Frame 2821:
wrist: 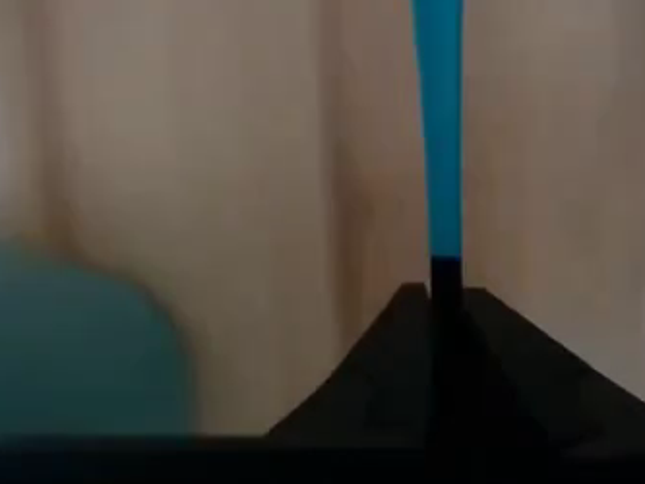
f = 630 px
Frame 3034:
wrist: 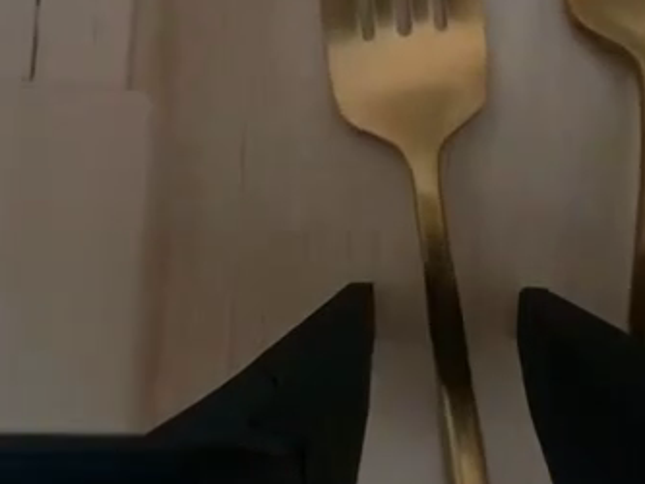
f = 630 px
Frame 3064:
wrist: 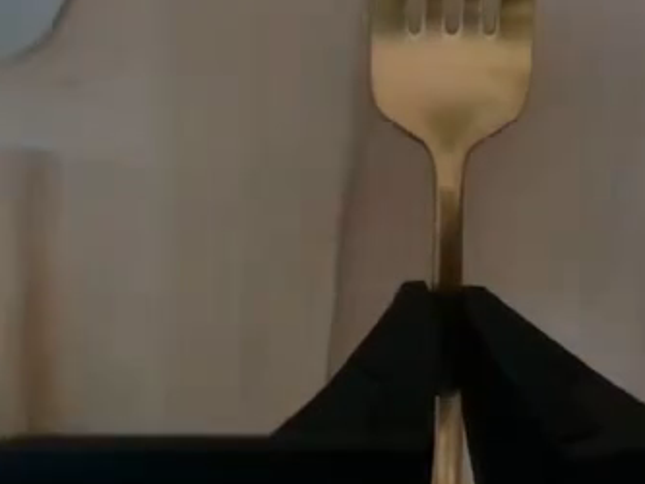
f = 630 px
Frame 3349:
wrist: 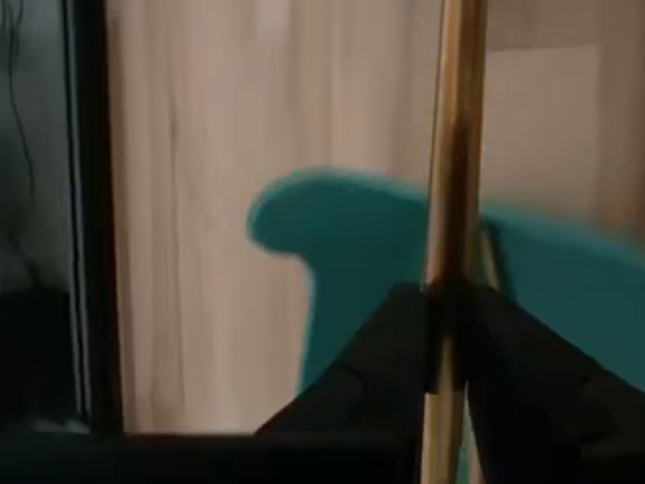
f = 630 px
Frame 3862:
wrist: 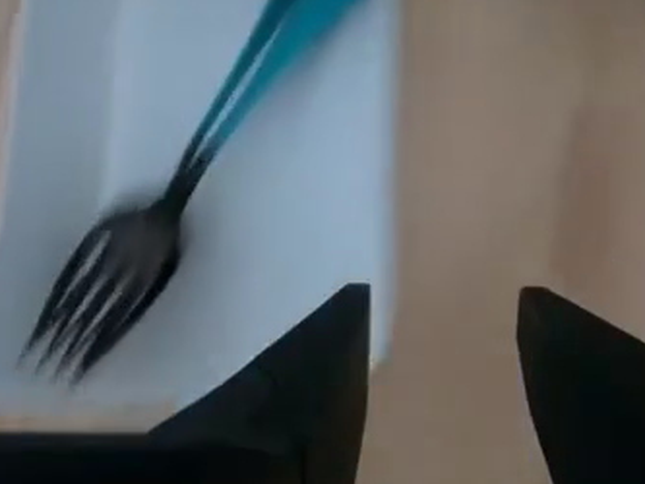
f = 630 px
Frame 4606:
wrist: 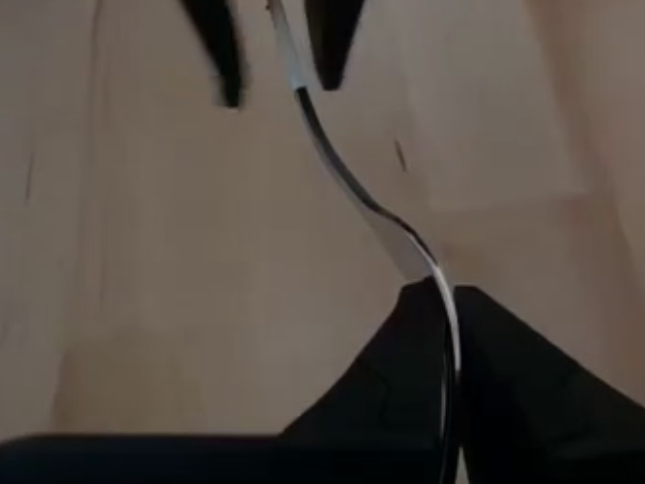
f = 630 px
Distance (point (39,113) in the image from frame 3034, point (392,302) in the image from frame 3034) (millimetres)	65
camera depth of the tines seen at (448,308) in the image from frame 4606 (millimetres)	94
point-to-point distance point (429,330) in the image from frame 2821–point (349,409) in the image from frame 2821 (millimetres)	25
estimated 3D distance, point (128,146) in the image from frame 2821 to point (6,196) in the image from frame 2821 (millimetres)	40
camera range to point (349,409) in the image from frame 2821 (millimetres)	64
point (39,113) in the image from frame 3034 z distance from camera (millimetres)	106
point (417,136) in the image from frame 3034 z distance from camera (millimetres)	99
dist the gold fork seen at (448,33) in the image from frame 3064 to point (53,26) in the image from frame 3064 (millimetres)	92
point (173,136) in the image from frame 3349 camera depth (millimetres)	338
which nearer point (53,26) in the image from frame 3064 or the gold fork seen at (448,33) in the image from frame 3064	gold fork seen at (448,33) in the image from frame 3064
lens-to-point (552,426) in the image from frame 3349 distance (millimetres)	62
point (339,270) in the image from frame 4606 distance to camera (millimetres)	155
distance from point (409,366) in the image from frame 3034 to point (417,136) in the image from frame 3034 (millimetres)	39
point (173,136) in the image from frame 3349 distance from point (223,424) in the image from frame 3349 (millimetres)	152
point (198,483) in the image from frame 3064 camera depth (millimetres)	36
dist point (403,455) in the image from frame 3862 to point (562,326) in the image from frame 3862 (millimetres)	165
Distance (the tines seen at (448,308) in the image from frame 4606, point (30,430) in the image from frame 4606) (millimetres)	105
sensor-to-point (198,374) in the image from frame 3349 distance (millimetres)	344
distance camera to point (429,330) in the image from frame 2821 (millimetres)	86
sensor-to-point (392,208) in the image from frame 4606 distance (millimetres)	160
